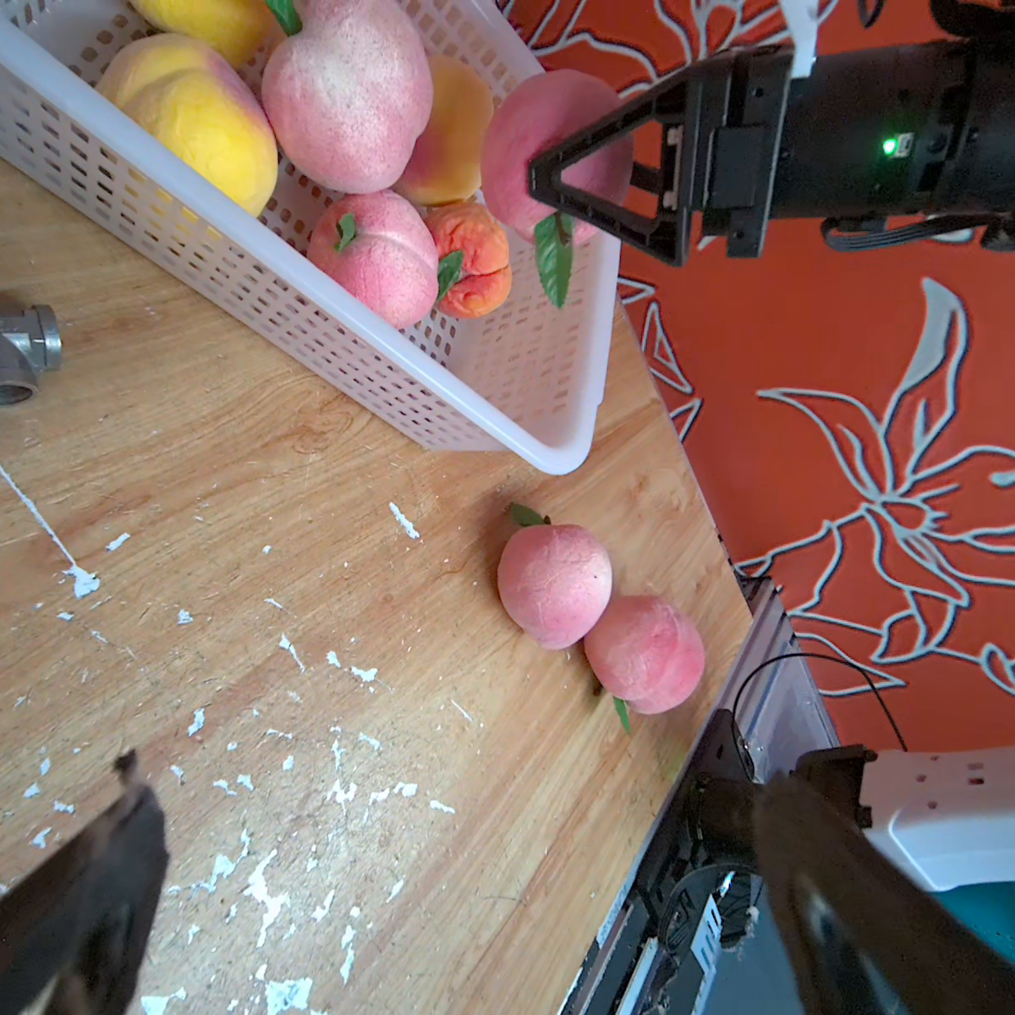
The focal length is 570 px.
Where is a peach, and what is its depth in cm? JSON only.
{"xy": [375, 251], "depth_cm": 29.3}
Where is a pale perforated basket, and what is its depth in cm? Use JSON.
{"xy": [527, 392], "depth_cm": 35.8}
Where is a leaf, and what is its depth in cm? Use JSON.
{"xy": [555, 251], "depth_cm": 29.7}
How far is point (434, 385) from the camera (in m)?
0.257
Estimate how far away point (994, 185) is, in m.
0.211
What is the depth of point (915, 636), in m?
0.619
